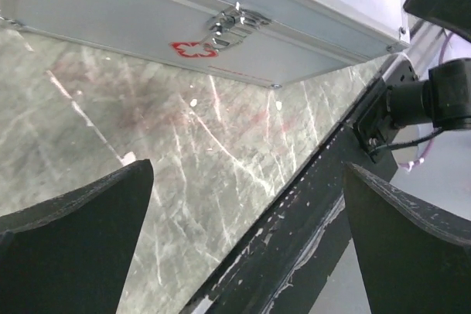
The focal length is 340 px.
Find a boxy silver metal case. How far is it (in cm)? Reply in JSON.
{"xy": [266, 14], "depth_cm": 20.6}
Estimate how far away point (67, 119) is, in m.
0.248
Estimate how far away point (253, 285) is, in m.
0.332
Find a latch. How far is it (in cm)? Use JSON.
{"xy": [237, 22], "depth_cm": 20.6}
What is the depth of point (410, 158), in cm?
53.7
